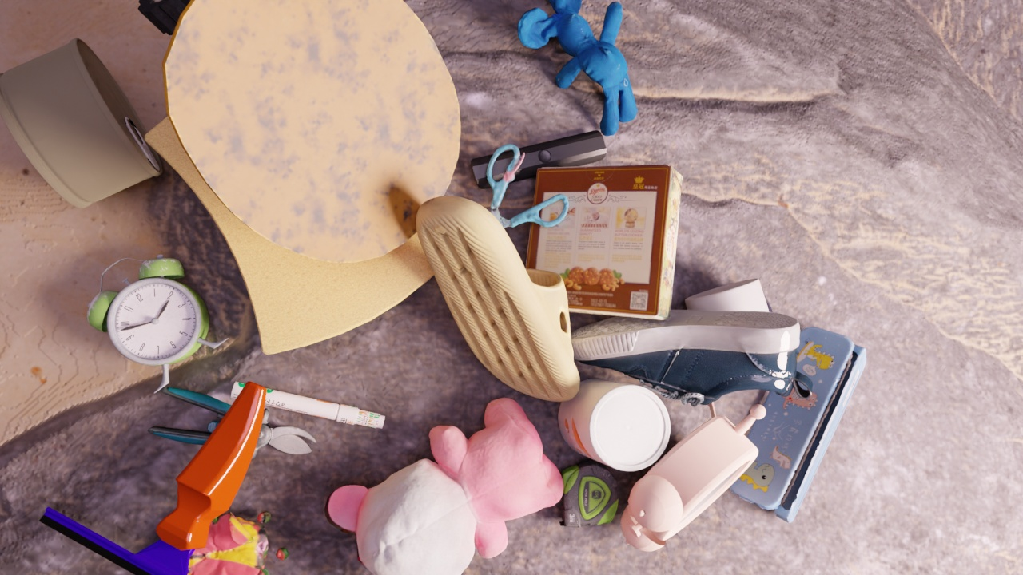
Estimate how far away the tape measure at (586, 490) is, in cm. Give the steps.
Edge pixels: (588, 461), (588, 525)
Actual size across the view ≈ 6.6 cm
Apparent size = 525 - 461 = 64 px
Focal length ≈ 730 px
Depth = focal length * actual size / apparent size = 730 * 6.6 / 64 = 75.3 cm
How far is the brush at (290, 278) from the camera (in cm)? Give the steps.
Edge pixels: (165, 117), (294, 348)
Actual size across the view ≈ 25.1 cm
Apparent size = sqrt((294 - 165)^2 + (348 - 117)^2) = 265 px
Depth = focal length * actual size / apparent size = 730 * 25.1 / 265 = 69.1 cm
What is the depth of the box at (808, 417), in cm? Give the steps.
Edge pixels: (835, 332), (754, 504)
Actual size across the view ≈ 21.0 cm
Apparent size = sqrt((835 - 754)^2 + (504 - 332)^2) = 190 px
Depth = focal length * actual size / apparent size = 730 * 21.0 / 190 = 80.7 cm
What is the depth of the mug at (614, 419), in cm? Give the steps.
Edge pixels: (558, 423), (671, 423)
Actual size across the view ≈ 11.1 cm
Apparent size = 671 - 558 = 113 px
Depth = focal length * actual size / apparent size = 730 * 11.1 / 113 = 71.7 cm
